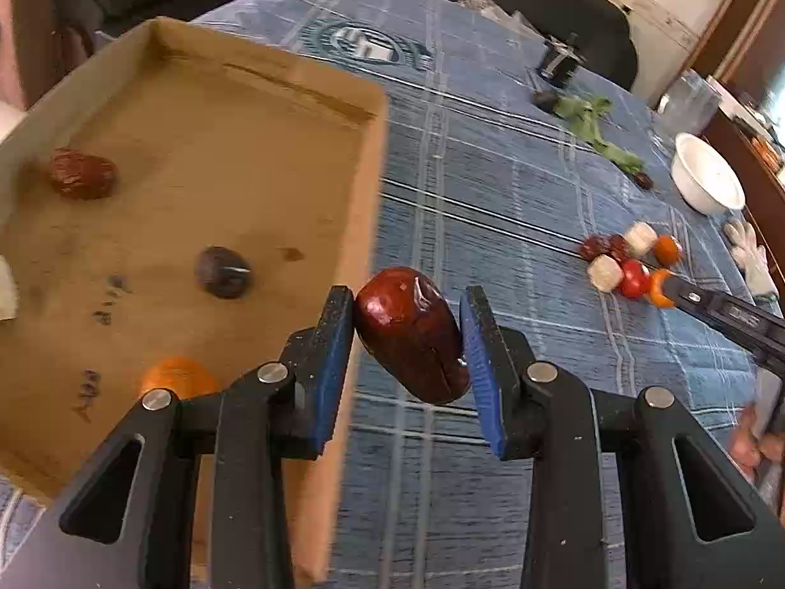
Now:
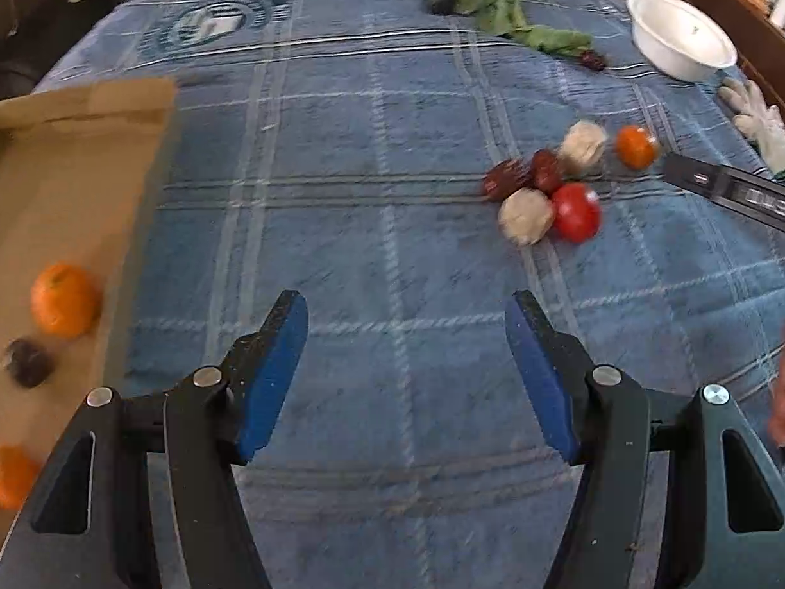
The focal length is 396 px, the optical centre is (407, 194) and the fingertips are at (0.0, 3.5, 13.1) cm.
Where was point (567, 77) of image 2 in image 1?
[628, 189]
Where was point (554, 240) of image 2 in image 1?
[616, 294]
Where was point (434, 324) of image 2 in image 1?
[555, 326]
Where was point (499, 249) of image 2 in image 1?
[588, 290]
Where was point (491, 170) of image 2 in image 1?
[588, 238]
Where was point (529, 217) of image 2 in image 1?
[611, 273]
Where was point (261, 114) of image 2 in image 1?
[432, 145]
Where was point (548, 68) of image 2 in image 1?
[617, 178]
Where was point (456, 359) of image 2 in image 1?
[568, 350]
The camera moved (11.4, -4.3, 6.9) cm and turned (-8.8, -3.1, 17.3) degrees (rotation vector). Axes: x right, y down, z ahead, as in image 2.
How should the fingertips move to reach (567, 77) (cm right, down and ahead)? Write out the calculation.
In image 1: (628, 189)
Lens distortion: too large to triangulate
Depth by eye ≈ 29.6 cm
Right of the camera ≈ 13.2 cm
Down from the camera ≈ -9.5 cm
From the fingertips = (right, down, depth) - fingertips = (13.2, -9.5, 29.6) - (0.0, 3.5, 13.1) = (13.2, -13.0, 16.5) cm
Between the fingers? no
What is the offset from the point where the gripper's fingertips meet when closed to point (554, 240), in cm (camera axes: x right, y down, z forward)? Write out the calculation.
In image 1: (616, 294)
Lens distortion: too large to triangulate
Depth by eye ≈ 20.8 cm
Right of the camera ≈ 8.1 cm
Down from the camera ≈ 2.6 cm
From the fingertips = (right, down, depth) - fingertips = (8.1, 2.6, 20.8) - (0.0, 3.5, 13.1) = (8.1, -0.9, 7.7) cm
Between the fingers? no
